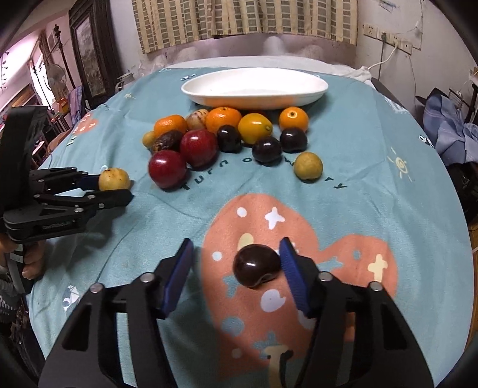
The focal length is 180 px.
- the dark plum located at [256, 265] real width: 31 millimetres
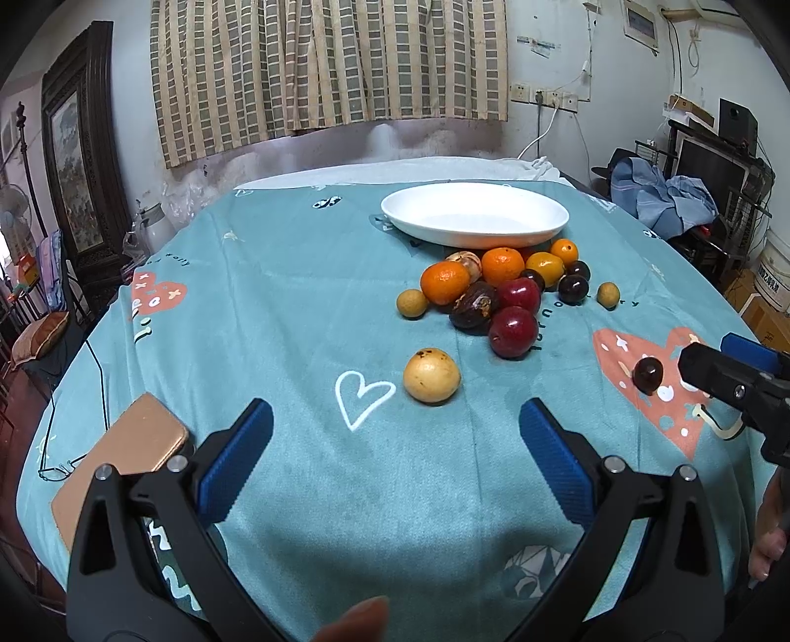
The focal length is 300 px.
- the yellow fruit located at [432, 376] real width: 36 millimetres
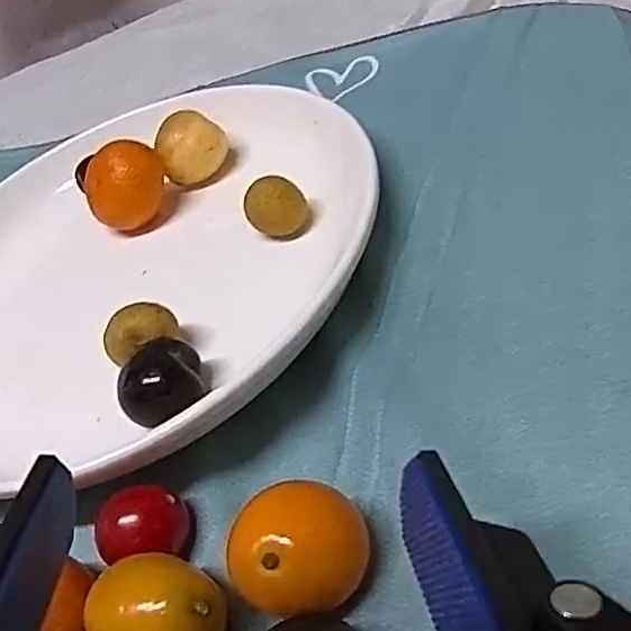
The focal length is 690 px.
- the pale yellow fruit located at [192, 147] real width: 36 millimetres
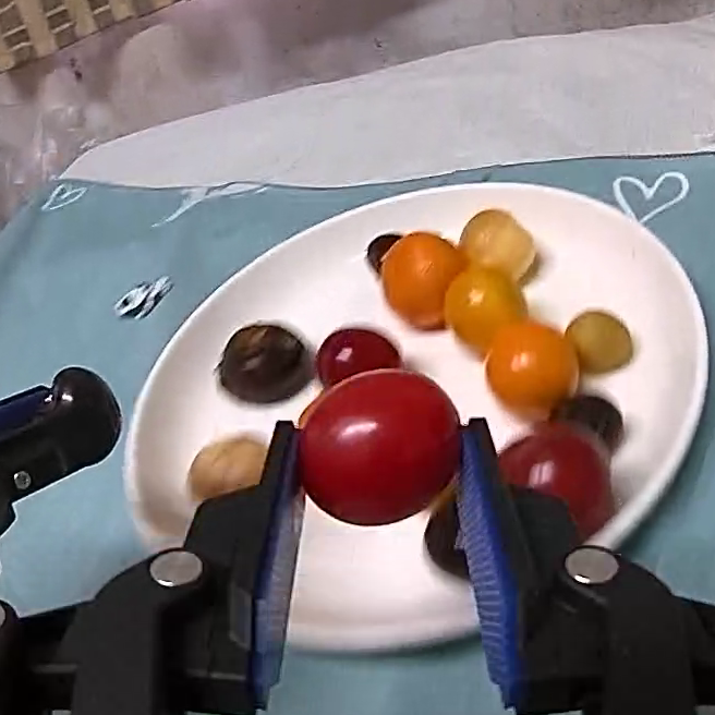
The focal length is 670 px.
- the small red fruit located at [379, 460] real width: 28 millimetres
